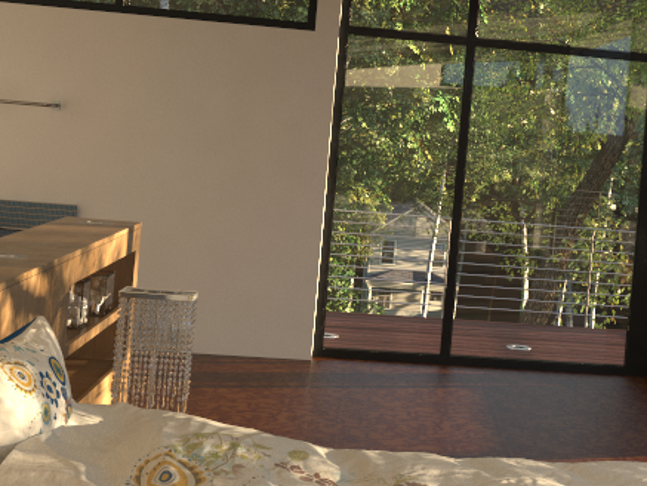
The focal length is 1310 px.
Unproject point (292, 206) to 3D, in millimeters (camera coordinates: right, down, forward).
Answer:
(-181, -221, 8057)

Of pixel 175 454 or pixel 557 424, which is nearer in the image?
pixel 175 454

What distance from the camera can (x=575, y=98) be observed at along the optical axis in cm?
801

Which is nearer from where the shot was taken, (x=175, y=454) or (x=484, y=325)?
(x=175, y=454)

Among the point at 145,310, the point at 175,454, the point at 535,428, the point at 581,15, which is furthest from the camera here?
the point at 581,15

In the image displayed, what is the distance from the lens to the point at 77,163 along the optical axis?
8.09m

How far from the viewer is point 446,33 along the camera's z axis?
8.02m

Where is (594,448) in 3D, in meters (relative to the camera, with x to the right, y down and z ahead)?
(1.29, 0.99, 6.27)

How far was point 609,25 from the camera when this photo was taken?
26.1 ft

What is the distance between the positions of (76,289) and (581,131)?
4.00 m

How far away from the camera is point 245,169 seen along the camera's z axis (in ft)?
26.4

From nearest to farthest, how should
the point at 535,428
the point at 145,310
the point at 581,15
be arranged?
1. the point at 145,310
2. the point at 535,428
3. the point at 581,15

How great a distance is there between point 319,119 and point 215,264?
106 cm

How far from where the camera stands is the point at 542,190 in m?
8.08

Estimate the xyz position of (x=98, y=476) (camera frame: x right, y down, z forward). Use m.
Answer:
(-0.49, 0.52, 3.14)

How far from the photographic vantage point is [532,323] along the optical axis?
26.8ft

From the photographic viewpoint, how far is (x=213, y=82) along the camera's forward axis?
315 inches

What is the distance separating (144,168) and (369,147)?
1.33 meters

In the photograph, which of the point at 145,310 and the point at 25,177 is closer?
the point at 145,310

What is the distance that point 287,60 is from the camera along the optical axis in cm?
797

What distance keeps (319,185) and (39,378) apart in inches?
187

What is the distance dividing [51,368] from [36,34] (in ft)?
16.1

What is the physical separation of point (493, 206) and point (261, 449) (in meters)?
4.93
